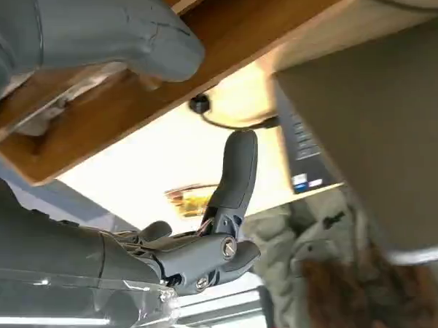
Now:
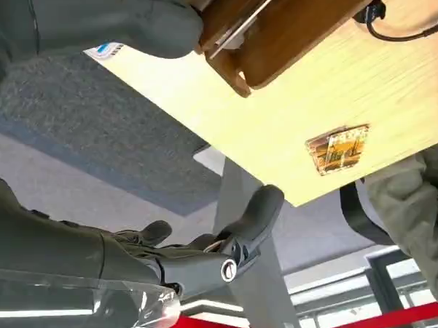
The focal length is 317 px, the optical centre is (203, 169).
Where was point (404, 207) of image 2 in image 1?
[268, 247]
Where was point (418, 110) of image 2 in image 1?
[261, 179]
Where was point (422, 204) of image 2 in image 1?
[281, 246]
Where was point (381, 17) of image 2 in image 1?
[210, 110]
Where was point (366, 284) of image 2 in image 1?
[256, 298]
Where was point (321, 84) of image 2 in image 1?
[170, 151]
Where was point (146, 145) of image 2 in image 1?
hidden
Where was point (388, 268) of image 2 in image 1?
hidden
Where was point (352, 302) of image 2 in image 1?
[244, 315]
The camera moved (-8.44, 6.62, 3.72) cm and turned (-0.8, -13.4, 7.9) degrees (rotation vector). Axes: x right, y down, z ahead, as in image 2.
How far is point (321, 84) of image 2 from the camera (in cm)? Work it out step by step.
Same point in image 1: (170, 151)
Lens distortion: small
Without the rotation = (170, 151) rotated by (0.8, 13.4, -7.9) degrees = (242, 146)
Parallax in x = 242 − 321 = -79 px
Pixels from centre = 242 − 203 = 39 px
Depth = (focal length × move right − pixels from centre × move ahead) ÷ parallax = (317 × (-8.44) − 39 × 3.72) ÷ (-79) = (-2675.48 − 145.08) ÷ (-79) = -2820.56 ÷ (-79) = 35.7 cm
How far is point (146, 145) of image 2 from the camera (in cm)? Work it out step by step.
Same point in image 1: hidden, so can't triangulate
Depth by eye ≈ 156.5 cm
